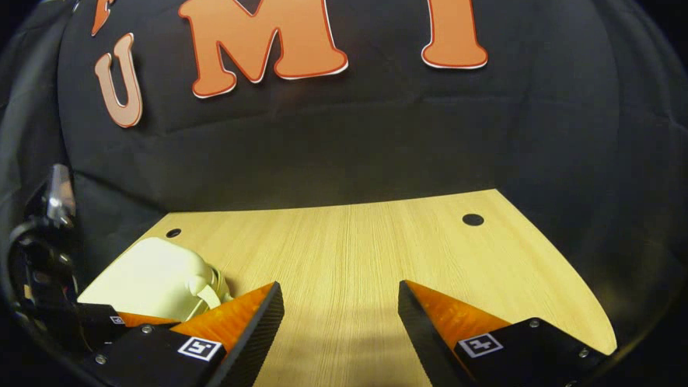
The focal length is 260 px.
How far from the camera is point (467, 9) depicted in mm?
328

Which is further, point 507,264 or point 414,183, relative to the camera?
point 414,183

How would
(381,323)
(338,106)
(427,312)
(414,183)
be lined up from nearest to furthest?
(427,312) → (381,323) → (338,106) → (414,183)

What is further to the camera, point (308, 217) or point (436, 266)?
point (308, 217)

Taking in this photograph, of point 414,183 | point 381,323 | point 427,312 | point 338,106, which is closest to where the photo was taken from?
point 427,312

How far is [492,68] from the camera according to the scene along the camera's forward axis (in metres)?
0.405

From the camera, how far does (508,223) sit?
0.481 m

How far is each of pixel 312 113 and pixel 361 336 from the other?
465 millimetres

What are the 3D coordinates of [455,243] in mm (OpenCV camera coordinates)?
(227, 118, 463)

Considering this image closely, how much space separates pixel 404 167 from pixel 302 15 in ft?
1.439

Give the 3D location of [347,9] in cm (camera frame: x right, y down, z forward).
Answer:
(1.1, -39.0, 34.8)

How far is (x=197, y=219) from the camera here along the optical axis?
2.106 ft

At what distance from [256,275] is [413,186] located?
428 millimetres

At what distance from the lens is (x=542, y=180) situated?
1.855ft

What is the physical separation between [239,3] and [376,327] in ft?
2.318

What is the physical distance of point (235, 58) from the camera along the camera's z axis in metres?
0.402

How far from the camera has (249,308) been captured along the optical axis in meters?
0.113

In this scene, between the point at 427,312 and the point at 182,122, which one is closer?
the point at 427,312

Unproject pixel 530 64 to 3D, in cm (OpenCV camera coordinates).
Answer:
(44.5, -33.3, 38.2)

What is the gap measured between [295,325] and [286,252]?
202 mm

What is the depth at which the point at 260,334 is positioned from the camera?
99 mm

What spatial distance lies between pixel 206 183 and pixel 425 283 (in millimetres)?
588

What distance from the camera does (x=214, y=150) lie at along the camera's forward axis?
1.762ft
